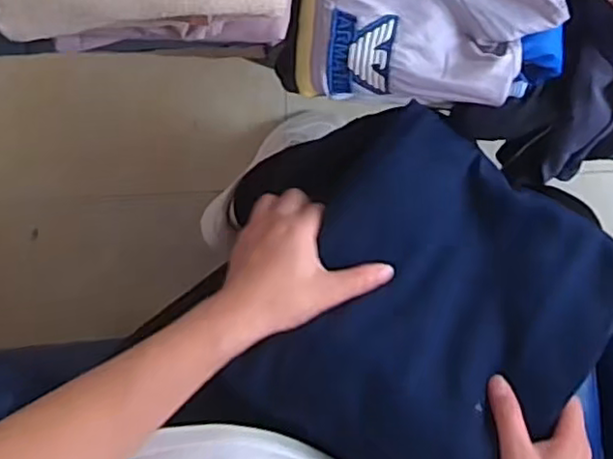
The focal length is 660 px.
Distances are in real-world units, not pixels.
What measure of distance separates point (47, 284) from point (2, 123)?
25.7cm

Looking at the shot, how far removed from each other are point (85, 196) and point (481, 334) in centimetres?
73.7

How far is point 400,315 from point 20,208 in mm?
738

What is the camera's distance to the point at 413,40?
0.45 metres

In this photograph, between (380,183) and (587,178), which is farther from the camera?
(587,178)

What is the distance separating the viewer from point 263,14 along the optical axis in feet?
1.34

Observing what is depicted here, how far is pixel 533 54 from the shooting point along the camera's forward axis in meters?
0.48

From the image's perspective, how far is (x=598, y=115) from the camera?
1.835ft

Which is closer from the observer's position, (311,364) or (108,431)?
(108,431)

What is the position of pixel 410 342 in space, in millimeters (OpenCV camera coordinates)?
(81, 82, 514)

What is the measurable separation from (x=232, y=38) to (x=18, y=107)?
2.344 ft

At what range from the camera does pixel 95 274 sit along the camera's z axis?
1.07 metres

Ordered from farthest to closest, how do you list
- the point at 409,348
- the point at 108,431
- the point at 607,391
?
1. the point at 607,391
2. the point at 409,348
3. the point at 108,431

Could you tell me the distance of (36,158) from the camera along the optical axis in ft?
3.47

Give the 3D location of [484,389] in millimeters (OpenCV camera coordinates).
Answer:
(136, 117, 510)

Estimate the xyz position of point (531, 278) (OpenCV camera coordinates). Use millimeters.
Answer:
(180, 37, 520)

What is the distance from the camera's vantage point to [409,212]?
0.53 metres

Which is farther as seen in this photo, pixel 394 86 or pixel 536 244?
pixel 536 244

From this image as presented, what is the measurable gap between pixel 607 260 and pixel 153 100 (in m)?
0.77

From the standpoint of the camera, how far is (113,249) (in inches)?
42.51

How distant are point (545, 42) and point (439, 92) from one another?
0.10 meters

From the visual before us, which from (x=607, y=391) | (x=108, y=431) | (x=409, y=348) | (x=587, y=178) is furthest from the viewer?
(x=587, y=178)

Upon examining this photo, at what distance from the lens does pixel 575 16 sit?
53.5 centimetres
